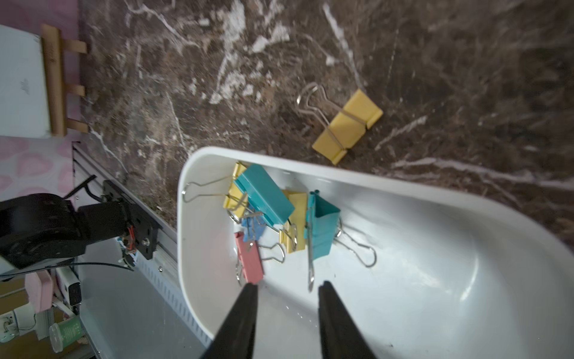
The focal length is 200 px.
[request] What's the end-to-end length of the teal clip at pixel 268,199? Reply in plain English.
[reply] From one end to the other, the teal clip at pixel 268,199 is roughly 5.0 cm.
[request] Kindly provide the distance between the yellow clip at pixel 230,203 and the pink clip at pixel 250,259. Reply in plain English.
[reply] Straight-line distance, the yellow clip at pixel 230,203 to the pink clip at pixel 250,259: 6.1 cm.
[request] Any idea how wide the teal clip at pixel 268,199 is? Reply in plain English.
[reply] The teal clip at pixel 268,199 is approximately 2.7 cm in width.
